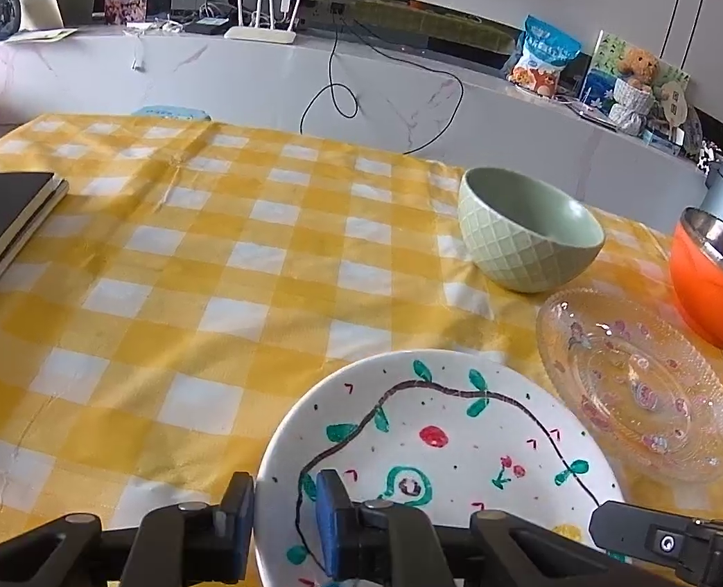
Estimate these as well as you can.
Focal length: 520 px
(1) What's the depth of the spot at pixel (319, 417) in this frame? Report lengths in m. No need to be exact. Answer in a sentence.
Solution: From where the picture was taken, the spot at pixel (319, 417) is about 0.18 m away.
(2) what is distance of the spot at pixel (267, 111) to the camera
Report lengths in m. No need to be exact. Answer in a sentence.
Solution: Along the camera's viewing axis, the spot at pixel (267, 111) is 1.44 m out.
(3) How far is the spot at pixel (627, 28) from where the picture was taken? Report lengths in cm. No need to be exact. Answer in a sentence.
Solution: Measured from the camera, the spot at pixel (627, 28) is 145 cm away.
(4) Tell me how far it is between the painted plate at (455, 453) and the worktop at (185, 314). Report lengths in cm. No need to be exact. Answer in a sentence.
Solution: A straight line from the painted plate at (455, 453) to the worktop at (185, 314) would be 15 cm long.
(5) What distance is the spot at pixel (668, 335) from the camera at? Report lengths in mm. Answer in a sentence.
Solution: The spot at pixel (668, 335) lies at roughly 317 mm from the camera.
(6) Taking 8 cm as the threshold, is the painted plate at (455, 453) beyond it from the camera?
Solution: Yes
